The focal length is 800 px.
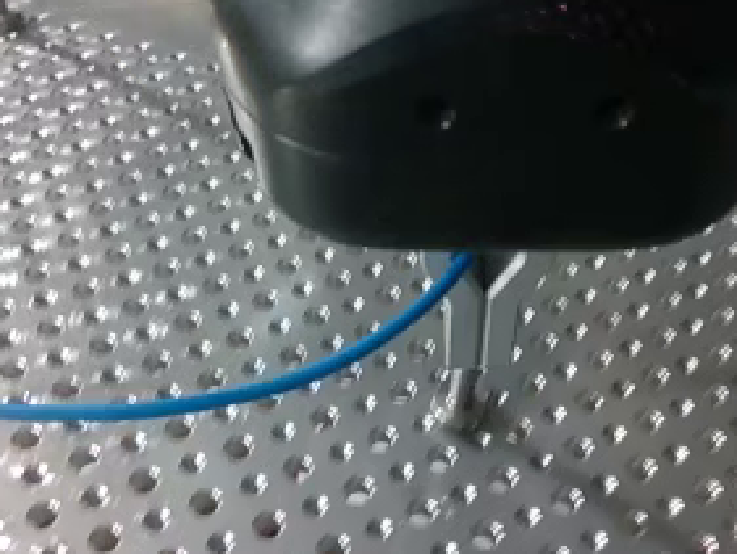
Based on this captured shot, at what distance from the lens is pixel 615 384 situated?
0.880 feet

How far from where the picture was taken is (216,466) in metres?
0.243

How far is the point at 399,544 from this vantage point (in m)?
0.227

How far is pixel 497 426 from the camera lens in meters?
0.256

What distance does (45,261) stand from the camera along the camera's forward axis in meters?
0.301

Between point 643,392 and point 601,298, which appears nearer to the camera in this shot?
point 643,392

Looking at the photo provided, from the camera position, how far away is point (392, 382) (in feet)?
0.875

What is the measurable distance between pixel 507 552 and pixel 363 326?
94 mm

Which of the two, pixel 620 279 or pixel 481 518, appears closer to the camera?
pixel 481 518

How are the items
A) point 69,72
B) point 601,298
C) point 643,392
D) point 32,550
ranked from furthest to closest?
point 69,72 > point 601,298 > point 643,392 > point 32,550

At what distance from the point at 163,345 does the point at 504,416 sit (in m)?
0.117

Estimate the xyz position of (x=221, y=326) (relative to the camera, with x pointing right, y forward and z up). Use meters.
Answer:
(-0.051, 0.282, -0.017)

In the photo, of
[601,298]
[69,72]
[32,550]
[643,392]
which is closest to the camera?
[32,550]

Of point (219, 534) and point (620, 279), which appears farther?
point (620, 279)

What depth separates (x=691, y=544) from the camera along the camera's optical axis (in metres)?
0.229

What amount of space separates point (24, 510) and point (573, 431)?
166mm

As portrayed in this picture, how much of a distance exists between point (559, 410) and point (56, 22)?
12.76 inches

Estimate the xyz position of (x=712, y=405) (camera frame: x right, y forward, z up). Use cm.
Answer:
(11.7, 26.5, -4.4)

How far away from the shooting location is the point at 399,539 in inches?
8.97

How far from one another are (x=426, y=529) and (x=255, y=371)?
8.0 cm

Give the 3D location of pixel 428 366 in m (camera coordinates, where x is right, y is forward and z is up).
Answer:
(0.021, 0.272, -0.031)

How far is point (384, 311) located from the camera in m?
0.290

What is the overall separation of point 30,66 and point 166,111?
0.073 m
